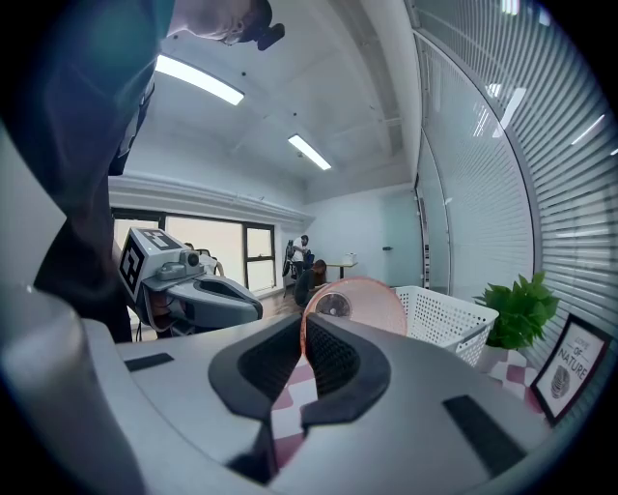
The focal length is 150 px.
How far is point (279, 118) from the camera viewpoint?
6.609ft

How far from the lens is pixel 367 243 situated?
3.48 m

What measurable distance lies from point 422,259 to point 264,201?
3.65m

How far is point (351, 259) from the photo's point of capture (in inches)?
115.24

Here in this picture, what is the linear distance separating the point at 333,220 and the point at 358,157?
187.4 cm

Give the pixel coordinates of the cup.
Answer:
[359, 302]

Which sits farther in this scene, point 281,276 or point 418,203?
point 281,276

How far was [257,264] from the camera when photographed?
3.55m

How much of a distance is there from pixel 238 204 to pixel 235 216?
350 millimetres

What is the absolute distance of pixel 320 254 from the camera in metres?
4.22

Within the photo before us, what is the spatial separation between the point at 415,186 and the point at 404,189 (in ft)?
1.06

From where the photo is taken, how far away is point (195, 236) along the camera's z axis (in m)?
2.38

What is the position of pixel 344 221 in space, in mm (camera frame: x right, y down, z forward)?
(997, -613, 3824)

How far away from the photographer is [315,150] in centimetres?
237.9

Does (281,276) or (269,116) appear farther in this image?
(281,276)

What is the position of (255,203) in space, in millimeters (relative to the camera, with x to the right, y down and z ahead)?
(-1019, -810, 2725)

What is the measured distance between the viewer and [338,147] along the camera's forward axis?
3.06 metres

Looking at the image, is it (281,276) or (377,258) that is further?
(281,276)
